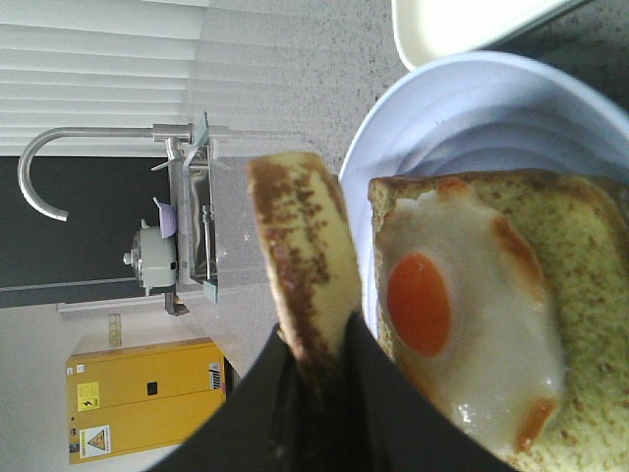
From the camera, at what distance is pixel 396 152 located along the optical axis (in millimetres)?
230

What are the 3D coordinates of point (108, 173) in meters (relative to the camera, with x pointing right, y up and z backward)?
(-0.795, 0.200, -1.909)

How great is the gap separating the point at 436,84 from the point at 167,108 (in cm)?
132.5

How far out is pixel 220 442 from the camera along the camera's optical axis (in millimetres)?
68

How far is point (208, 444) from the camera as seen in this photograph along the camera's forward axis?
67mm

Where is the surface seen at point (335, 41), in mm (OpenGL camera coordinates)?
(17, 125, -332)

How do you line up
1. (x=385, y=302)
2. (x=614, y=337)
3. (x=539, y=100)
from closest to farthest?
(x=614, y=337)
(x=539, y=100)
(x=385, y=302)

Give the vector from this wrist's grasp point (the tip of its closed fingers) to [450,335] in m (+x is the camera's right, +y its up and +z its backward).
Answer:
(0.045, -0.006, -0.051)

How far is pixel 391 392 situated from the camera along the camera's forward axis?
8.0cm

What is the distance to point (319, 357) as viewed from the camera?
95 mm

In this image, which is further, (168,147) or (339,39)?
(168,147)

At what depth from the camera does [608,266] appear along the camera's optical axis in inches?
4.77

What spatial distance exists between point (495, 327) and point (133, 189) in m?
1.942

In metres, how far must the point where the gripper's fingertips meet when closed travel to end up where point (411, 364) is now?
0.089

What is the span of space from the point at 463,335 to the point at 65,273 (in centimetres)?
194.8

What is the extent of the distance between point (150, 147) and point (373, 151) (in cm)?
180.9

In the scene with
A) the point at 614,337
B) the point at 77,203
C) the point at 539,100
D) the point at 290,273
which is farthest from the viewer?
the point at 77,203

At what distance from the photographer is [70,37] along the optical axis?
97.3 centimetres

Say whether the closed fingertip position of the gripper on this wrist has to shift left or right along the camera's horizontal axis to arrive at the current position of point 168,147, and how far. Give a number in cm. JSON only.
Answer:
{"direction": "left", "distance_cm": 34.4}

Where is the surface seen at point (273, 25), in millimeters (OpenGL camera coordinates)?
(-36, 192, -468)

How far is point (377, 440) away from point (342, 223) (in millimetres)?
45

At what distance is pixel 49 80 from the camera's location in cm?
116.8

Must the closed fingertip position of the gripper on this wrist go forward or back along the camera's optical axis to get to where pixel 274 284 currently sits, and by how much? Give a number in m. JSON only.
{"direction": "back", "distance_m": 0.021}

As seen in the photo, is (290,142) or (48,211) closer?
(290,142)

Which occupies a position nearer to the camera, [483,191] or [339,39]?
[483,191]

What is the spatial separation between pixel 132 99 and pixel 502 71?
4.330 feet

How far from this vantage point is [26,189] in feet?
3.576
